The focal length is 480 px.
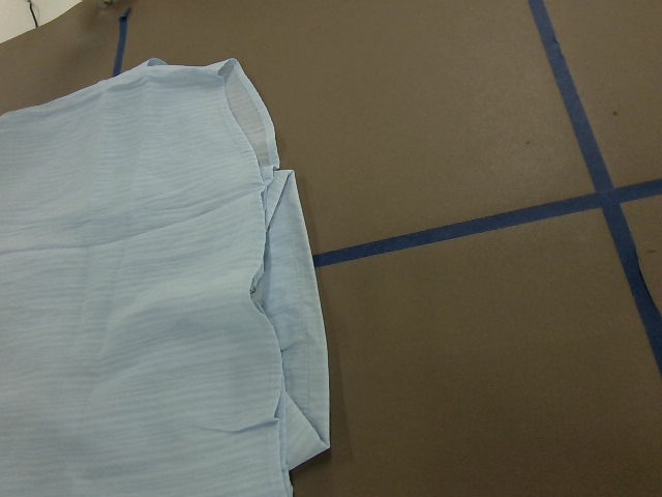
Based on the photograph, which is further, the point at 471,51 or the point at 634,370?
the point at 471,51

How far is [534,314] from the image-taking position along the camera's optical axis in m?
0.274

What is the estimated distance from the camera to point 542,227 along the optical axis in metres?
0.292

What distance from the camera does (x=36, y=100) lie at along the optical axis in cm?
53.7

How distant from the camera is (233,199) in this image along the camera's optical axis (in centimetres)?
37.7

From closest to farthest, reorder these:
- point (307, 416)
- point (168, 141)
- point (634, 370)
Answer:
point (634, 370), point (307, 416), point (168, 141)

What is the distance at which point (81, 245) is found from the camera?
16.27 inches

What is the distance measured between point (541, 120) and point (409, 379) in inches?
7.57

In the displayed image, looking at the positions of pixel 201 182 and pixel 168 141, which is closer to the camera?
pixel 201 182

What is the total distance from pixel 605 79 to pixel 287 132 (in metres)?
0.232

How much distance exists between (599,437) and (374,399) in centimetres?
11.8

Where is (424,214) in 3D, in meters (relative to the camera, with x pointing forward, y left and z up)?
(0.321, -0.062, 0.022)

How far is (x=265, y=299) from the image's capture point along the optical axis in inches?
13.02

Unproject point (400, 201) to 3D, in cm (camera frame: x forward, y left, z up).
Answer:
(33.1, -4.7, 3.2)

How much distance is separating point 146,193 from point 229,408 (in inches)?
8.21

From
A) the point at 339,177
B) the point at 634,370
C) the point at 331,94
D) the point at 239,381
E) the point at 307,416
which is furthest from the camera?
the point at 331,94

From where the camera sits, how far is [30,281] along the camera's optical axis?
0.410 metres

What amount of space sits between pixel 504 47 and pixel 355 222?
6.79 inches

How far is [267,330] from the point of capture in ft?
1.048

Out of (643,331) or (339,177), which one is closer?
(643,331)

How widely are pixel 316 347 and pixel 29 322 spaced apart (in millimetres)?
254

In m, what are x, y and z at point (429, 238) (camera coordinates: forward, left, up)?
(0.313, -0.064, 0.005)

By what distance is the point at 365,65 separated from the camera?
15.43 inches
